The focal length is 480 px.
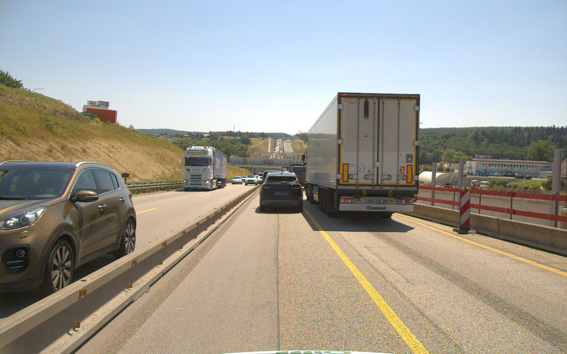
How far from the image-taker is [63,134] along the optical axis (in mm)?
43643

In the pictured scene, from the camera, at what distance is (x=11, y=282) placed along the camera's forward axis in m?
6.20

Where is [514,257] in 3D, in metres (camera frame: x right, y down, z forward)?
(4.31, 1.52, 9.06)

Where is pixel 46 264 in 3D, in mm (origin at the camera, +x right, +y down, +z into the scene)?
(-2943, 1046, 5806)

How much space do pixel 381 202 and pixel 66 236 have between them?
10374mm

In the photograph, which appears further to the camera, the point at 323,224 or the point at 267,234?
the point at 323,224

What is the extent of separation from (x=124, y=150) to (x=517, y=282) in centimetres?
5884

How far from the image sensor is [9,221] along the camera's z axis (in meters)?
5.83

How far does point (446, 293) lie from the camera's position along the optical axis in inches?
246

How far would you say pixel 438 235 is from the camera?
12.4 metres

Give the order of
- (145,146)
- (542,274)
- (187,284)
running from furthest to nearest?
(145,146), (542,274), (187,284)

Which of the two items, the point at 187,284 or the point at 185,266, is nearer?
the point at 187,284

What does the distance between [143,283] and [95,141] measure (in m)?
50.7

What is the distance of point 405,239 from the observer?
11.6m

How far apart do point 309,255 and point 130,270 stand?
13.4 feet

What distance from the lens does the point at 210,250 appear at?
956cm

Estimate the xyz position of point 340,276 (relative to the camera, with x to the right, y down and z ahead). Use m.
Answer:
(0.78, 1.48, 7.19)

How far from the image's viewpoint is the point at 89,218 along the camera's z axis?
6315mm

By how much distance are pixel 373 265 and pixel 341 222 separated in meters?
7.38

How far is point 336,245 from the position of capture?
10309 mm

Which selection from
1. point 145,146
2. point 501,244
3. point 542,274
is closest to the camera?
point 542,274

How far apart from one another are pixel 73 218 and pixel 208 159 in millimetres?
40395

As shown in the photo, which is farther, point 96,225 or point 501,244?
point 501,244
